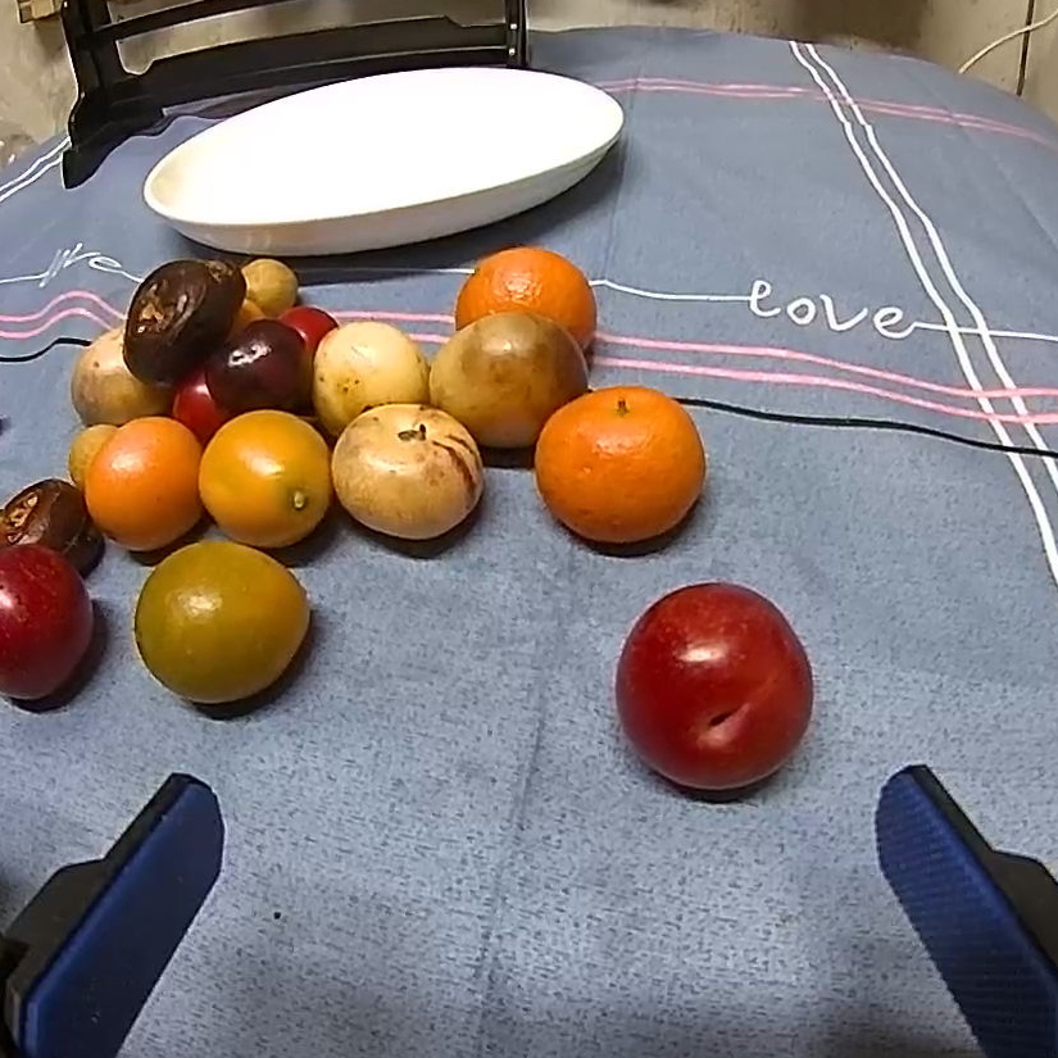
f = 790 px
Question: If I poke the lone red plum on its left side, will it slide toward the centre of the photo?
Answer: No

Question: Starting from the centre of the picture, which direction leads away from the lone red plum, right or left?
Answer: Left

